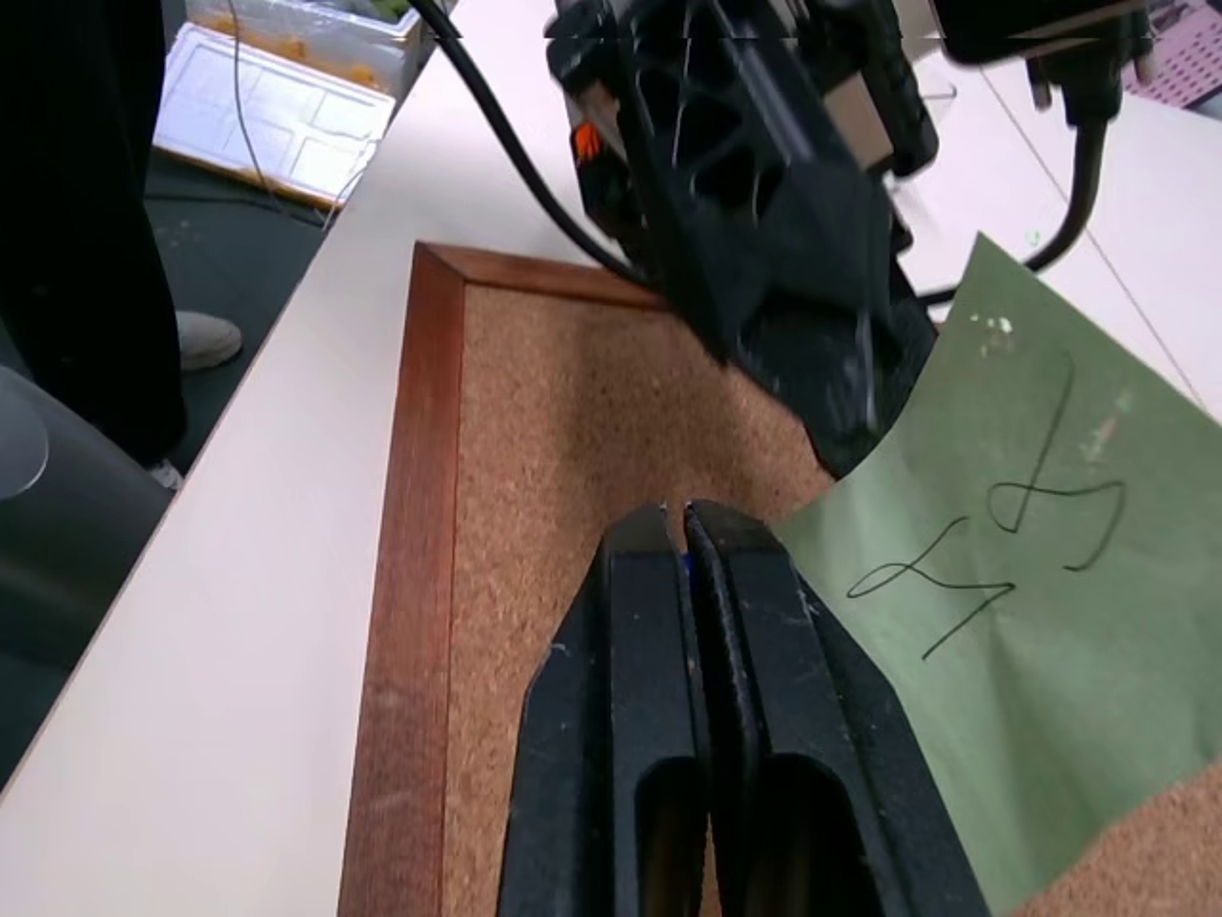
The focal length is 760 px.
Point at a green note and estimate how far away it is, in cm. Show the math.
Position in the image: (1020, 553)
Edge pixels: (930, 359), (1171, 782)
Apparent span = √((1171 − 930)² + (782 − 359)²) = 487 px
True span ≈ 5.3 cm
Depth = focal length × true span ÷ apparent span = 760 × 5.3 ÷ 487 = 8.3 cm
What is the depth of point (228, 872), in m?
0.140
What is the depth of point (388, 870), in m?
0.137
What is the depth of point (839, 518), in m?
0.109
